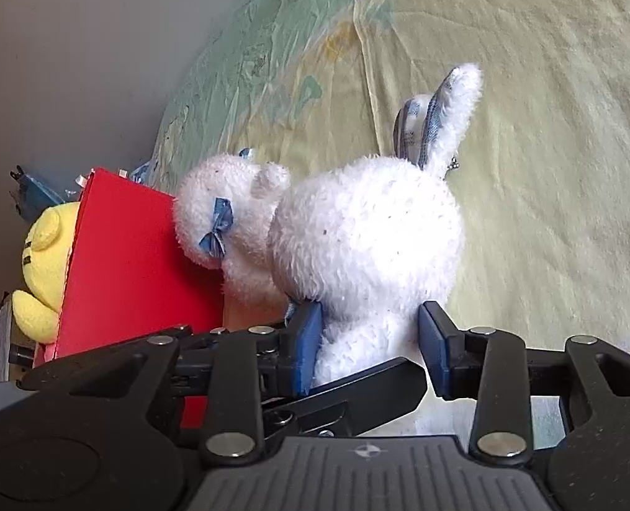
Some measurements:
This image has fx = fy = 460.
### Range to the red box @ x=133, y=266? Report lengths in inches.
13.1

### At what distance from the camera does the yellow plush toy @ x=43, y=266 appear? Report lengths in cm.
30.3

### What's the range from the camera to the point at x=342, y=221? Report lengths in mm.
133

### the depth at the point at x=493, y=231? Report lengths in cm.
17.7

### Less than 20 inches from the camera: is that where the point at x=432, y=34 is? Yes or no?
yes

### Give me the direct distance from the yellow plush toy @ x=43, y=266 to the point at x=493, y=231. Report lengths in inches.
11.9

